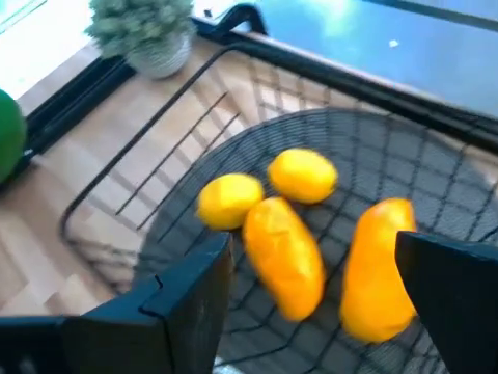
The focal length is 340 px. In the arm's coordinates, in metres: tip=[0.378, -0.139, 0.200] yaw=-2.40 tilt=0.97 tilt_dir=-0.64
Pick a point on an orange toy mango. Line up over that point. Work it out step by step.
Orange toy mango: at (377, 312)
Going straight down, the gripper lands at: (360, 333)
Gap right in the image ≈ 0.014 m
Gap up in the image ≈ 0.013 m
Image right, in the arm's axes = (cos(yaw), sin(yaw)) = (cos(-2.40), sin(-2.40)) = (-0.737, -0.675)
Image up, in the arm's axes = (-sin(yaw), cos(yaw)) = (0.675, -0.737)
Move = gap right × image right + gap up × image up = 0.014 × (-0.737, -0.675) + 0.013 × (0.675, -0.737) = (-0.002, -0.019) m
Target = tip + move = (0.378, -0.139) + (-0.002, -0.019) = (0.376, -0.158) m
Distance to move = √((-0.002)² + (-0.019)²) = 0.019 m
Lined up already (within 0.02 m)? 0.019 < 0.02, so yes
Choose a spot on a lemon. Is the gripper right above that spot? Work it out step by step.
Lemon: at (231, 193)
Going straight down, the gripper lands at: (360, 333)
Gap right in the image ≈ -0.107 m
Gap up in the image ≈ 0.130 m
Image right, in the arm's axes = (cos(yaw), sin(yaw)) = (cos(-2.40), sin(-2.40)) = (-0.737, -0.675)
Image up, in the arm's axes = (-sin(yaw), cos(yaw)) = (0.675, -0.737)
Move = gap right × image right + gap up × image up = -0.107 × (-0.737, -0.675) + 0.130 × (0.675, -0.737) = (0.167, -0.024) m
Target = tip + move = (0.378, -0.139) + (0.167, -0.024) = (0.545, -0.163) m
Distance to move = √(0.167² + (-0.024)²) = 0.169 m
Lined up (within 0.02 m)? 0.169 ≥ 0.02, so no
